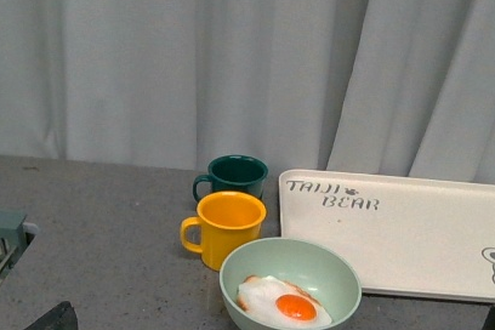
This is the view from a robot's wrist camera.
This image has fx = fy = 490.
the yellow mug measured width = 92 millimeters
